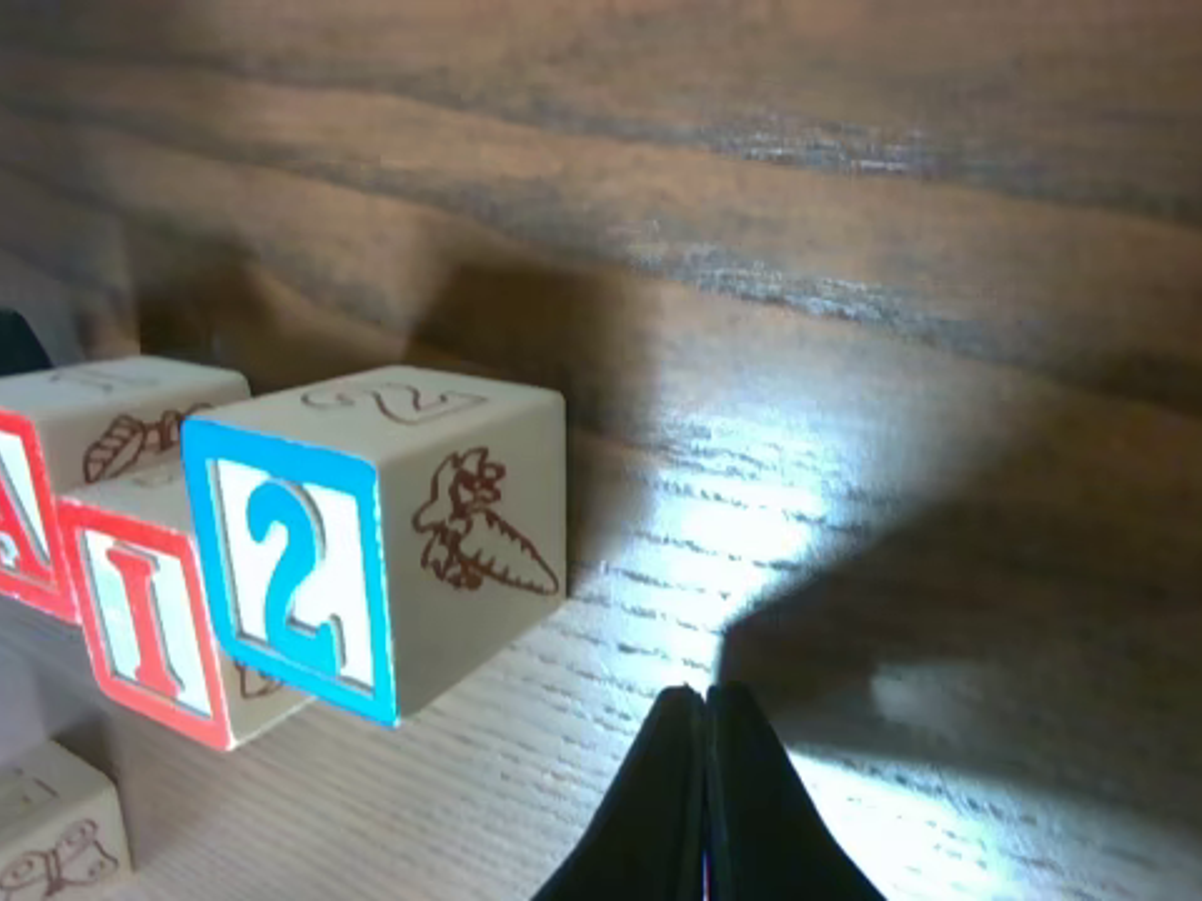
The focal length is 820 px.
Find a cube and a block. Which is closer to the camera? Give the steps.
Cube: pixel (164, 666), depth ≈ 10.1 cm
Block: pixel (376, 476), depth ≈ 7.4 cm
Comparison: 7.4 < 10.1
Answer: block
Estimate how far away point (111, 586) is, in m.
0.10
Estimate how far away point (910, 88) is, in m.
0.07
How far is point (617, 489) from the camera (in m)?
0.10
